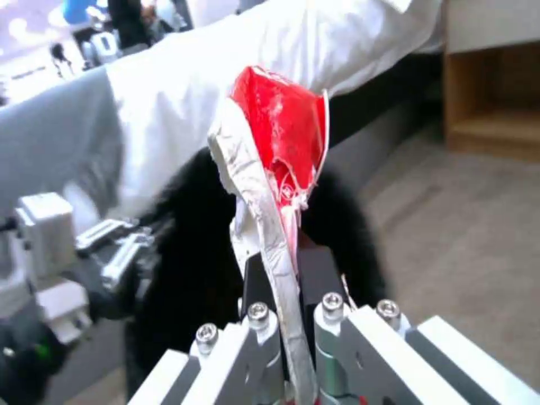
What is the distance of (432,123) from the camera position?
4.089ft

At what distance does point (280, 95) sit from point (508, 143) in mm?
1063

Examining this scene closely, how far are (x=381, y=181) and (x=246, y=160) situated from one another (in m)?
1.016

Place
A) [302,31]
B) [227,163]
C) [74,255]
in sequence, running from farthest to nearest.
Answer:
[302,31] > [74,255] > [227,163]

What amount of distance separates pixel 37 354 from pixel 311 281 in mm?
242

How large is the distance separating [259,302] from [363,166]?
0.988 metres

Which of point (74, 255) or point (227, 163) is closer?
point (227, 163)

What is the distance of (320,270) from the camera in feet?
0.319

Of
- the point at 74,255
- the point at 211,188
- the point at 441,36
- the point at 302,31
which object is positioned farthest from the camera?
the point at 441,36

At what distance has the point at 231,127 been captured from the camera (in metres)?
0.106

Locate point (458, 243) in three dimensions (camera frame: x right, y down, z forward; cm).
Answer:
(47.4, 8.5, 68.9)

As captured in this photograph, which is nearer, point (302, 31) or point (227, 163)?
point (227, 163)

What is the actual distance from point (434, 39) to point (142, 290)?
1.099 metres

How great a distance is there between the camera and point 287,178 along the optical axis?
114 mm

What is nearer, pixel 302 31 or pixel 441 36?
pixel 302 31

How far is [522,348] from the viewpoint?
18.69 inches

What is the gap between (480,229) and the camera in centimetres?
69.9

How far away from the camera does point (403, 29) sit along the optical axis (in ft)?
2.782

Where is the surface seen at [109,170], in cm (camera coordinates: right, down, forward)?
(-32.6, -4.4, 55.8)

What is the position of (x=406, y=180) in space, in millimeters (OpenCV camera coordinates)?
(485, -48, 978)

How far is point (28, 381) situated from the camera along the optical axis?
8.49 inches

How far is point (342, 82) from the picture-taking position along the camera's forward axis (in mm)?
801

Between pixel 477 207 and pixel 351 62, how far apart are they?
46.7cm
